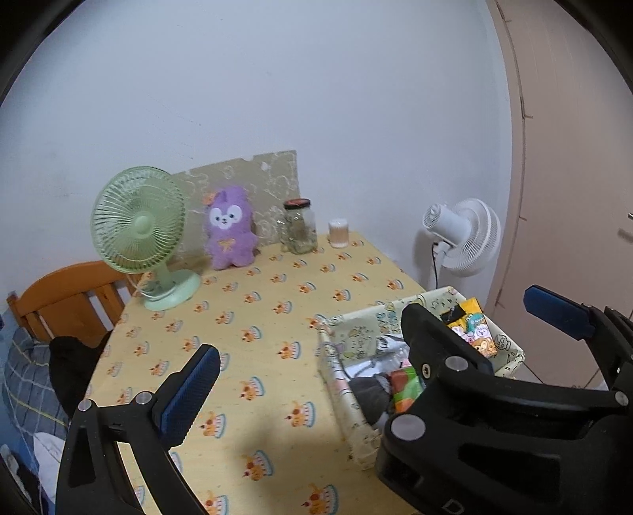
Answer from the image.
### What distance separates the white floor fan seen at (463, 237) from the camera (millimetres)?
718 millimeters

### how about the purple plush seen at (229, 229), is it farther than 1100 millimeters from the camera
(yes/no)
no

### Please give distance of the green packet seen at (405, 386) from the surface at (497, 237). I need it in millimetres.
686 millimeters

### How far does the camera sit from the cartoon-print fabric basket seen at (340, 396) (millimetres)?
193 millimeters

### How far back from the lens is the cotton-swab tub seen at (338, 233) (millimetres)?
673 millimeters

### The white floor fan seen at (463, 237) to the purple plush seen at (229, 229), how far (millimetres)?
731 millimeters

